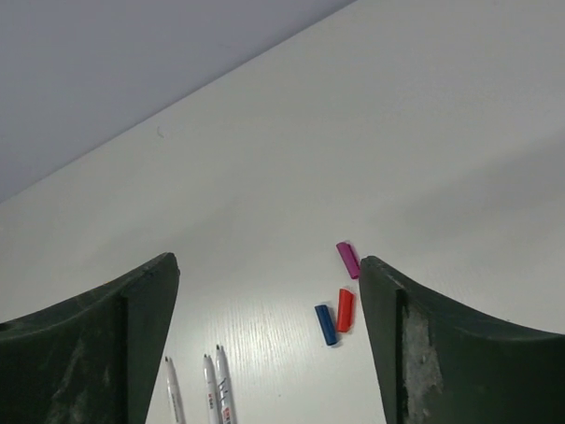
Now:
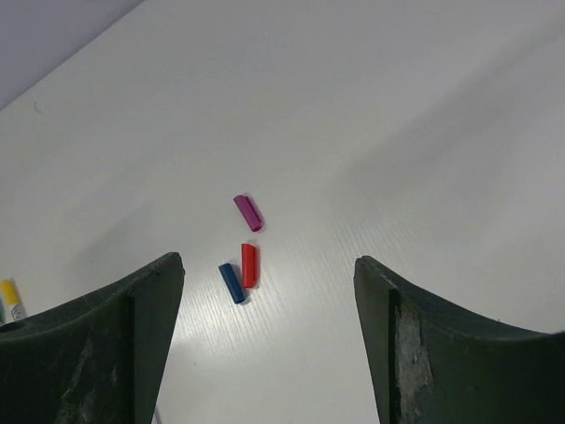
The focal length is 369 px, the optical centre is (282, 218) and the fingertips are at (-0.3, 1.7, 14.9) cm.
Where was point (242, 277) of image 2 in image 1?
[337, 321]
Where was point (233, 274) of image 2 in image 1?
[329, 316]
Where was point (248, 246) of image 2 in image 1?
[346, 291]
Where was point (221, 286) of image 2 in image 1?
[315, 326]
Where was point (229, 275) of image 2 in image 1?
[324, 316]
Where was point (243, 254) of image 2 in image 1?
[340, 299]
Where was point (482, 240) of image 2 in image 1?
out of view
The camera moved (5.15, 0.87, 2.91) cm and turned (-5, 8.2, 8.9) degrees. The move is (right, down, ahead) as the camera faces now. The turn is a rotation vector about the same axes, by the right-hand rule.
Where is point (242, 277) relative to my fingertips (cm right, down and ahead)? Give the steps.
In image 1: (337, 321)
Lens distortion: small
Without the rotation = (337, 321) rotated by (5, -8.2, -8.9) degrees = (296, 281)
Shift in x = 296 - 242 = 54 px
Pixels from centre = 296 - 282 = 14 px
Depth = (focal length · move right - pixels from centre · move ahead) / shift = (369 · 5.15 - 14 · 2.91) / 54 = (1900.35 - 40.74) / 54 = 1859.61 / 54 = 34.4 cm
Right of the camera = (x - centre x) · depth / focal length = (242 - 282) · 34.4 / 369 = -3.7 cm
Down from the camera = (y - centre y) · depth / focal length = (277 - 218) · 34.4 / 369 = 5.5 cm
From the fingertips = (right, down, depth) - fingertips = (-3.7, 5.5, 34.4) - (-0.3, 1.7, 14.9) = (-3.4, 3.8, 19.5) cm
Is that point where the fingertips would close? no
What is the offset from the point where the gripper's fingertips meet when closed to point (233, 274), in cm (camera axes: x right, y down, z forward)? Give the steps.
In image 1: (329, 316)
Lens distortion: small
Without the rotation = (329, 316) rotated by (5, -8.2, -8.9) degrees = (287, 277)
Shift in x = 287 - 233 = 54 px
Pixels from centre = 287 - 282 = 5 px
Depth = (focal length · move right - pixels from centre · move ahead) / shift = (369 · 5.15 - 5 · 2.91) / 54 = (1900.35 - 14.55) / 54 = 1885.8 / 54 = 34.9 cm
Right of the camera = (x - centre x) · depth / focal length = (233 - 282) · 34.9 / 369 = -4.6 cm
Down from the camera = (y - centre y) · depth / focal length = (274 - 218) · 34.9 / 369 = 5.3 cm
From the fingertips = (right, down, depth) - fingertips = (-4.6, 5.3, 34.9) - (-0.3, 1.7, 14.9) = (-4.3, 3.6, 20.0) cm
Is that point where the fingertips would close? no
